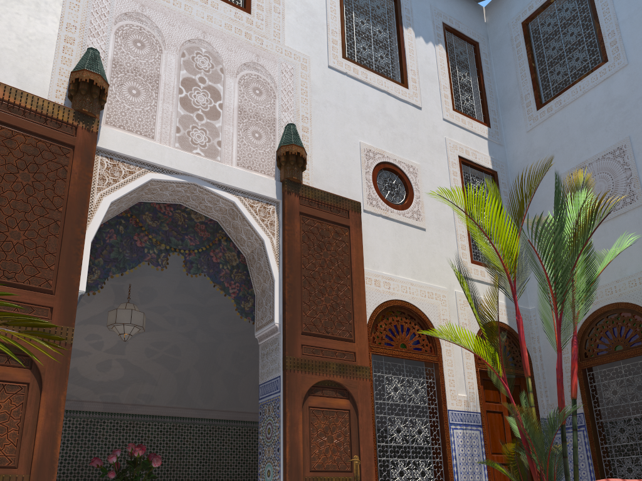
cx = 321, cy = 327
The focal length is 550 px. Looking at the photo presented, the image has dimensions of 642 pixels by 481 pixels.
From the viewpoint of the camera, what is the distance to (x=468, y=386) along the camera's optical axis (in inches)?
150

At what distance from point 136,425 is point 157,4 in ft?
10.7

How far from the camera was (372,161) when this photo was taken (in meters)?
3.94

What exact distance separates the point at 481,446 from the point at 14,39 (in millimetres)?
3599

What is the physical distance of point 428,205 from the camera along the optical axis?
414cm

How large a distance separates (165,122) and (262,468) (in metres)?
2.03

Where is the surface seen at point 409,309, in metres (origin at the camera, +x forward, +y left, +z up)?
(3.74, -0.60, 0.12)

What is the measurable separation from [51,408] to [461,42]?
4736 millimetres

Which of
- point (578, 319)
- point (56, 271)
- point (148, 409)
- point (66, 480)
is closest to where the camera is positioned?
point (56, 271)

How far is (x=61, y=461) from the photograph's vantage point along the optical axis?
14.5ft

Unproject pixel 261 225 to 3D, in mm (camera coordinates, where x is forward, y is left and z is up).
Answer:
(3258, 355, 602)

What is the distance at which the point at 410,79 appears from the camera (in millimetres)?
4454

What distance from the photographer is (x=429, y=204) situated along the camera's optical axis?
4155 millimetres

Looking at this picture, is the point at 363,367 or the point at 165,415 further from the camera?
the point at 165,415

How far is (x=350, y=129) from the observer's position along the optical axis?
3.92 meters

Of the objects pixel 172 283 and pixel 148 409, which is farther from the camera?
pixel 172 283

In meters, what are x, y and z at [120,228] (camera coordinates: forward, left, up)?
(3.10, 1.13, 0.55)

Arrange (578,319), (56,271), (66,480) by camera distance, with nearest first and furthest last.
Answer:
(56,271)
(578,319)
(66,480)

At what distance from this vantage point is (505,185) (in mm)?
4758

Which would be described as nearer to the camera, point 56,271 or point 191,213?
point 56,271

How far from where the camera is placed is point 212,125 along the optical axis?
327 centimetres

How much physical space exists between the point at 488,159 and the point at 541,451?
2815 millimetres

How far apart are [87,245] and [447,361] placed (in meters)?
2.38
